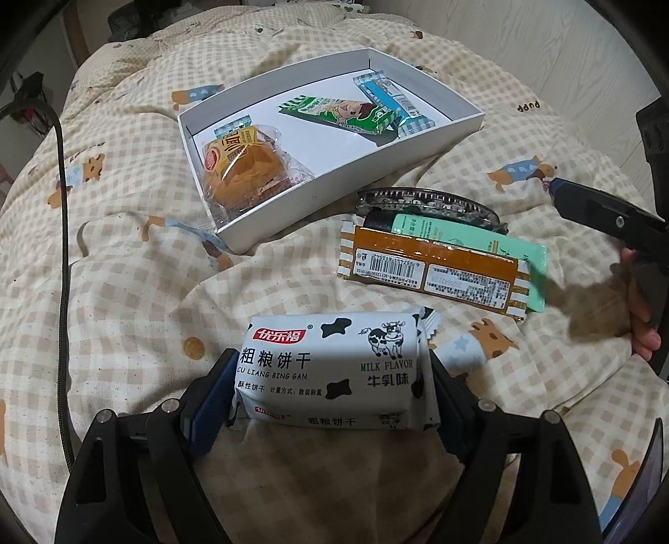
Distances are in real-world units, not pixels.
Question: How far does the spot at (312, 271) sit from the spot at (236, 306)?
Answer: 2.4in

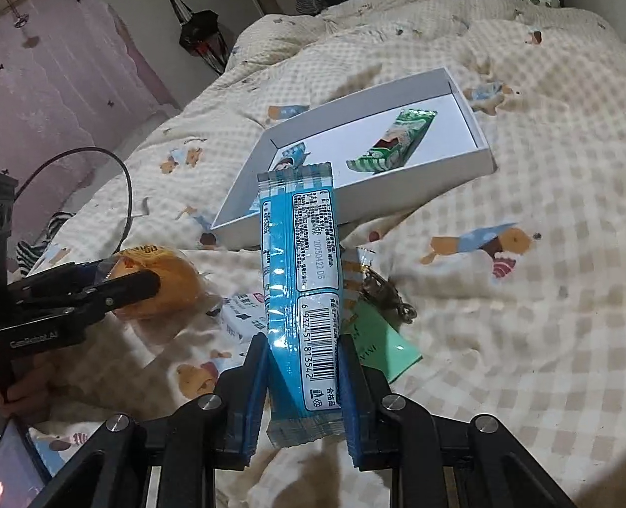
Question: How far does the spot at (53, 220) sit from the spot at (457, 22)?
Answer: 45.0in

